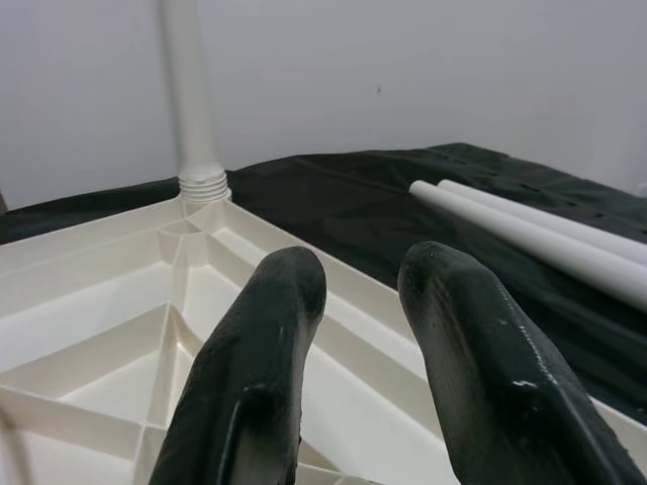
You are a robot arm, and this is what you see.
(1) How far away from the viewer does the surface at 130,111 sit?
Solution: 436 mm
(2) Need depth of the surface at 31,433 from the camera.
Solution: 201 mm
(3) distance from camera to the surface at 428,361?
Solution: 84 mm
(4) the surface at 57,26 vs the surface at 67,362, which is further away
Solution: The surface at 57,26
